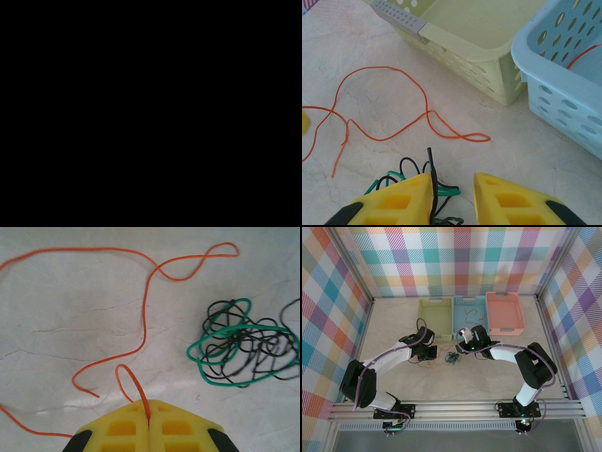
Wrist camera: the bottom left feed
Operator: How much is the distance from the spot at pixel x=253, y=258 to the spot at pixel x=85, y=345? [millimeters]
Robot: About 176 mm.
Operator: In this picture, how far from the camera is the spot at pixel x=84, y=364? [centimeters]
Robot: About 14.8 cm.
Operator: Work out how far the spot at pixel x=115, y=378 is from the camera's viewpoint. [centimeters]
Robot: About 15.8 cm.
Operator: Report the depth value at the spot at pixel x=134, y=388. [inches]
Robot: About 6.5 in.
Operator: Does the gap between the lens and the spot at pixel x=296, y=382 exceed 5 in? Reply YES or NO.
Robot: YES.
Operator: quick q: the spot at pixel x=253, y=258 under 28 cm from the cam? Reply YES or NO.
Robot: YES.
